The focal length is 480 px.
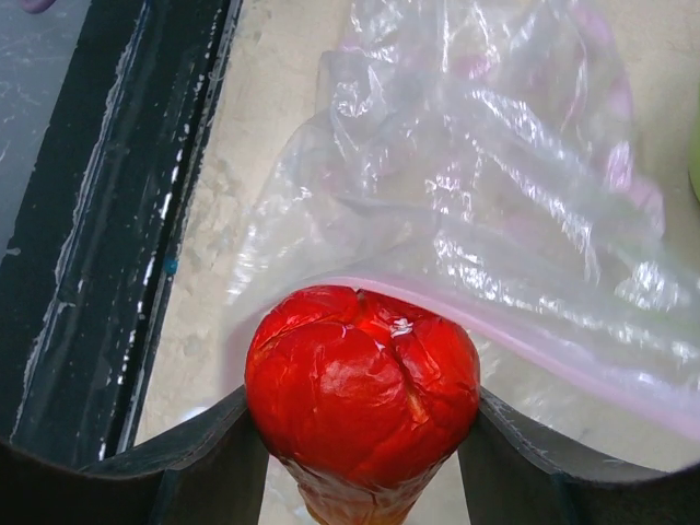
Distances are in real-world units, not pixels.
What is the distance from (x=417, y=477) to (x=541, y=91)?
0.866 feet

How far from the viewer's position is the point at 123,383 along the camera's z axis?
30.1 centimetres

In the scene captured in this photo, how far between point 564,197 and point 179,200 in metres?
0.246

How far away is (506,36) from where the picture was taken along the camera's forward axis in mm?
303

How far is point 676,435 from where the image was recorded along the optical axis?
23.0 centimetres

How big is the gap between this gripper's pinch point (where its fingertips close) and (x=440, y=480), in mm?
137

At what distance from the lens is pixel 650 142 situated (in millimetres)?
268

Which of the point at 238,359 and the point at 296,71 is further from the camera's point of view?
the point at 296,71

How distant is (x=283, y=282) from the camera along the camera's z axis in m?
0.297

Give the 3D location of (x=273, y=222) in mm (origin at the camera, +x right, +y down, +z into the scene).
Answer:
(-48, -26, 308)

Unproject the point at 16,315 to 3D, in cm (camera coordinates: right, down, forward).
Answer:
(-22.1, 3.5, 32.3)

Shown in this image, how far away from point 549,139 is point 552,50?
0.062 metres

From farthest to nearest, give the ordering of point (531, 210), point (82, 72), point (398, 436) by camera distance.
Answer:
point (82, 72)
point (531, 210)
point (398, 436)

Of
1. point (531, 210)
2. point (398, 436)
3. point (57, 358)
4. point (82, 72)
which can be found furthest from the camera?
point (82, 72)

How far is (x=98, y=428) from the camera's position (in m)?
0.296

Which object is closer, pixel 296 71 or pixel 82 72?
pixel 296 71

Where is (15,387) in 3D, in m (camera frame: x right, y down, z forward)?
(-0.213, 0.080, 0.309)

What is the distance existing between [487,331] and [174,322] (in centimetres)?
19.3

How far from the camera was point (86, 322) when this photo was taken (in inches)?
12.37

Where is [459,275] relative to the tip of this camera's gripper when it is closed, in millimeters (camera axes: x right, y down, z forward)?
(58, -31, 121)

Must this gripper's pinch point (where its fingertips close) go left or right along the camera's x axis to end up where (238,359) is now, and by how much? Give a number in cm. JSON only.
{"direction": "left", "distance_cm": 7.2}

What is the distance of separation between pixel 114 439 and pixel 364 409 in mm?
256

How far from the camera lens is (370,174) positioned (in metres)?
0.297

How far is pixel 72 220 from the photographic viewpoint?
332 millimetres

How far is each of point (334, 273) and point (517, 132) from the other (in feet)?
0.464

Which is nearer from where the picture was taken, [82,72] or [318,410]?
[318,410]

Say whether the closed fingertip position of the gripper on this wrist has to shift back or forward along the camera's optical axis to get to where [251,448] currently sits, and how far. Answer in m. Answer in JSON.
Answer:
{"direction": "back", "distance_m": 0.038}
